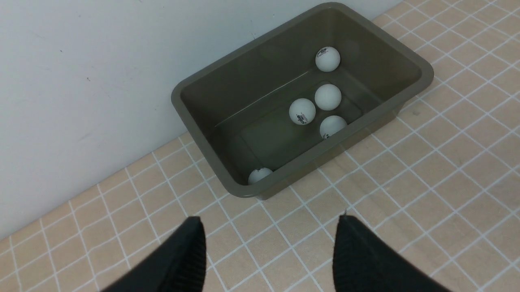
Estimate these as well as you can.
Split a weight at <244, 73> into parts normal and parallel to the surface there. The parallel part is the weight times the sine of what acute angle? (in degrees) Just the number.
82
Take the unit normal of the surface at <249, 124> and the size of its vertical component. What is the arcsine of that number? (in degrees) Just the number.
90
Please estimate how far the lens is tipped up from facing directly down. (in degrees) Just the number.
36
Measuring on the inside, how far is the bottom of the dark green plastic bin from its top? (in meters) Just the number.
0.09
